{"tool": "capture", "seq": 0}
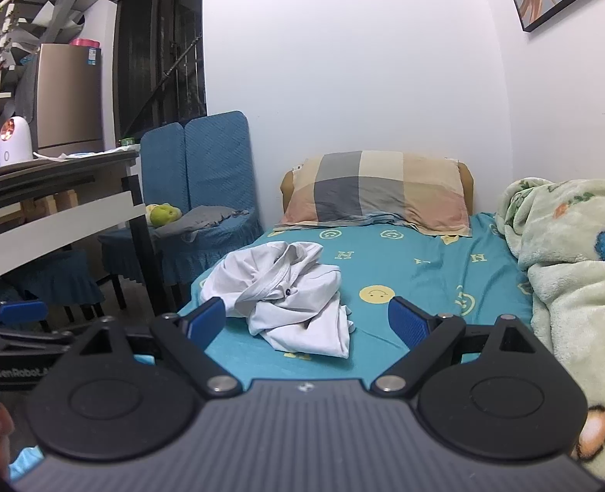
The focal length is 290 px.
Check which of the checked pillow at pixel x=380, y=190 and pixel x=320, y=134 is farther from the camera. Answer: pixel x=320, y=134
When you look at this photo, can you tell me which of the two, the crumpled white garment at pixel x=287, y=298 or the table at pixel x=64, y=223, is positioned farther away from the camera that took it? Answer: the table
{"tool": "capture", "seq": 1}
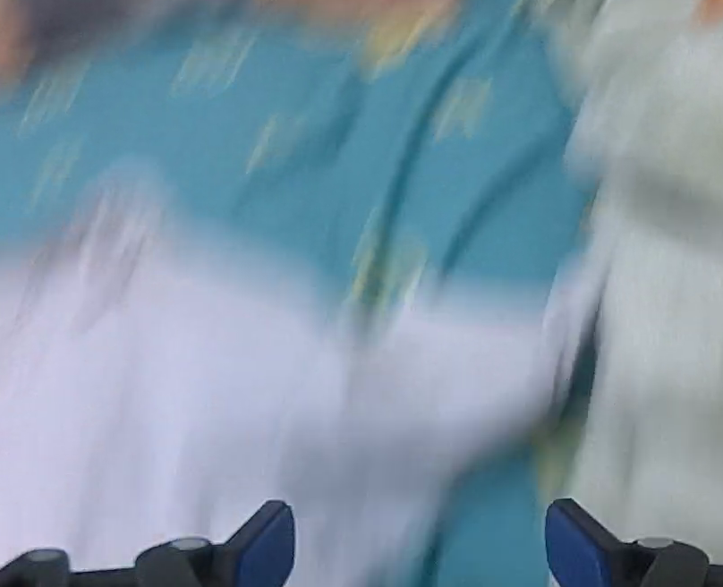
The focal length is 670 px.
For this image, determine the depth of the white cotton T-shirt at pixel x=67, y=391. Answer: 30.9 centimetres
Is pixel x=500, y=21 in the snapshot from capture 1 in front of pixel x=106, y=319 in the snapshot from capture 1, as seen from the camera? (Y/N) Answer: N
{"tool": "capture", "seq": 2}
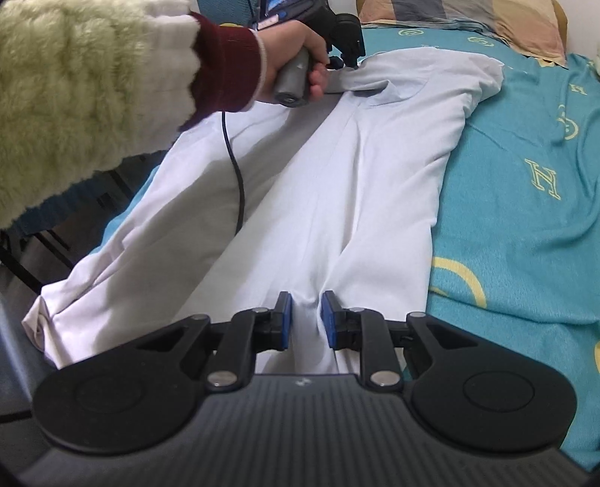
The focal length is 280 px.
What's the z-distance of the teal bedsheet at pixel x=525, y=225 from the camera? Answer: 17.4 centimetres
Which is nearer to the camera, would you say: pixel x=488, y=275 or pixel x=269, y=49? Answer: pixel x=488, y=275
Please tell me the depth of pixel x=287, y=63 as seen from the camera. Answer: 24.4 centimetres
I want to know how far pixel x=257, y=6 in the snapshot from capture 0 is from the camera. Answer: 111.4 centimetres
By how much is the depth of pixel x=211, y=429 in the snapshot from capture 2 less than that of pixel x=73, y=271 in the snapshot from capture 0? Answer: 90.9 centimetres
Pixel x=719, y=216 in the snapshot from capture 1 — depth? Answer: 20.4 centimetres
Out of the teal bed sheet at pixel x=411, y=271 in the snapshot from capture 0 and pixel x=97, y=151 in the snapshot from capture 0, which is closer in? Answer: the teal bed sheet at pixel x=411, y=271 in the snapshot from capture 0
